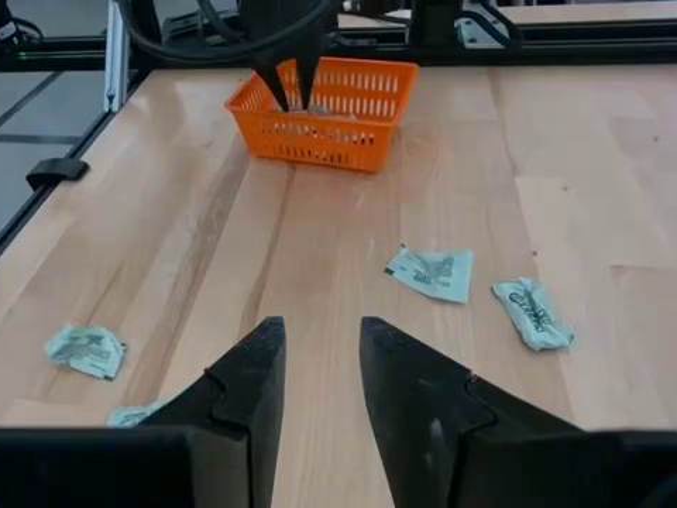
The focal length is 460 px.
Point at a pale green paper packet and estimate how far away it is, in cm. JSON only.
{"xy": [522, 294], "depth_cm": 29.6}
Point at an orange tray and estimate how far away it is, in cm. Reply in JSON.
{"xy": [363, 86], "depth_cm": 45.0}
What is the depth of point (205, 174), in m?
0.431
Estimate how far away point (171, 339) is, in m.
0.304
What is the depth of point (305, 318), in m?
0.305
